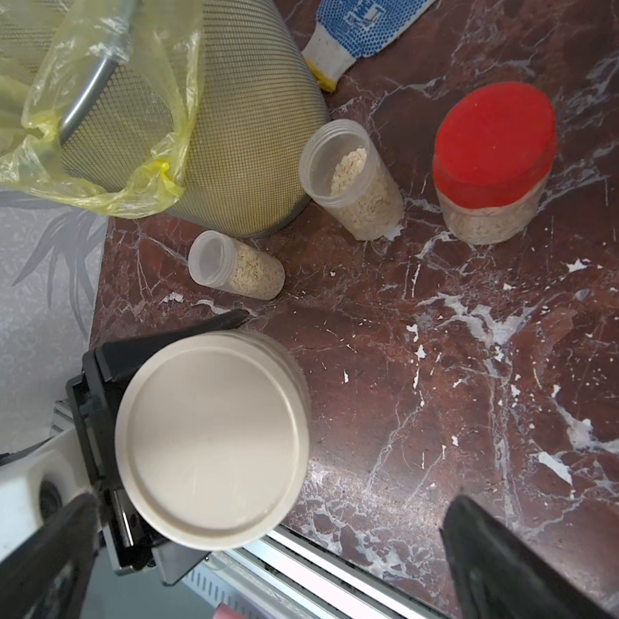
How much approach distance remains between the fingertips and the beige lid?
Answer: 0.041 m
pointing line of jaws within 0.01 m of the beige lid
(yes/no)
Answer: no
